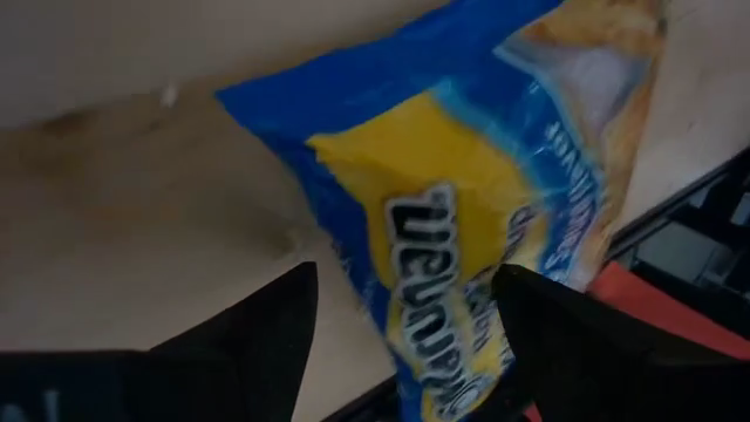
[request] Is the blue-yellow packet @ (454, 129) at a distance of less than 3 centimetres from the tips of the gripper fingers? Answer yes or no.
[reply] No.
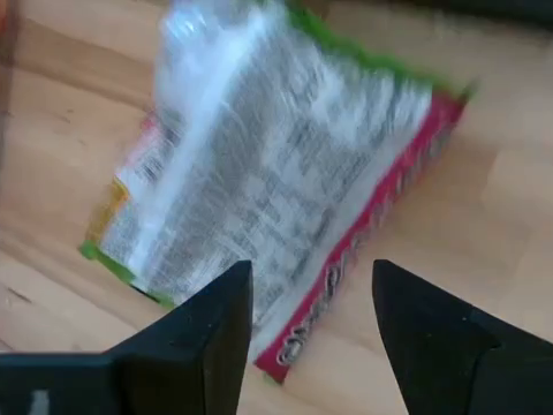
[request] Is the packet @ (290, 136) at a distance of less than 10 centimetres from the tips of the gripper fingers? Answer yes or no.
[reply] Yes.
